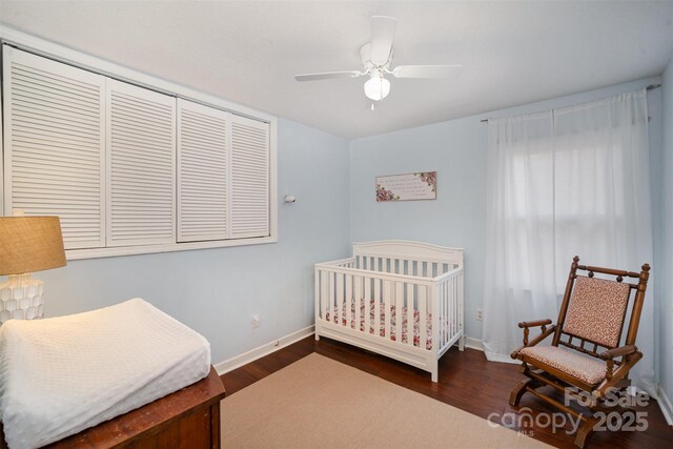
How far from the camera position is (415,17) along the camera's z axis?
5.01ft

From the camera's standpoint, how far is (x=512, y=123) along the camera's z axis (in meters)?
2.73

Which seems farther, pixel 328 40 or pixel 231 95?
pixel 231 95

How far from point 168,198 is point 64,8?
1189 mm

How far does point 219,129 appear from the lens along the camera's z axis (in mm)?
2582

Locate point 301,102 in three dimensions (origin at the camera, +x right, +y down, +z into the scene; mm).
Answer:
(-323, -1118, 2670)

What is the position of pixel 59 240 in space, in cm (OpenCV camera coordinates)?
(-139, 8, 146)

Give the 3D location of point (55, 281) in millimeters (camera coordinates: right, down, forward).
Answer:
(-1721, 347, 1781)

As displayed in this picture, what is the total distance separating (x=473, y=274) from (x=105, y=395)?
10.1 feet

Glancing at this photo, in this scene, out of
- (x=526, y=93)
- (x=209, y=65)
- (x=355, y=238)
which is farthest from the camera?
(x=355, y=238)

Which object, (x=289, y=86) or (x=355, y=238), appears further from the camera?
(x=355, y=238)

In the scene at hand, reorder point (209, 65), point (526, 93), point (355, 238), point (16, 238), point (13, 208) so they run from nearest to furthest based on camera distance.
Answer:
point (16, 238) < point (13, 208) < point (209, 65) < point (526, 93) < point (355, 238)

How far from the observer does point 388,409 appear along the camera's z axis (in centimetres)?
206

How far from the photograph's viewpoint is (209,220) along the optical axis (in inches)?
99.3

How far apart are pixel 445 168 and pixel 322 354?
7.71ft

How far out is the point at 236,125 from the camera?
8.86 feet

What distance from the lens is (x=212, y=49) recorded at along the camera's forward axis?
1.84 m

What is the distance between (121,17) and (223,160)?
1.20m

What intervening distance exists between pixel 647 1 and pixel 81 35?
9.89 feet

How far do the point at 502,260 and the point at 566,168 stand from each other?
948mm

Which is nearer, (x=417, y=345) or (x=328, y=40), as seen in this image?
(x=328, y=40)

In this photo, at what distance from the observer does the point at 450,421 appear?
1938 mm

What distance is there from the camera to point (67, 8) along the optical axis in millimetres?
1481
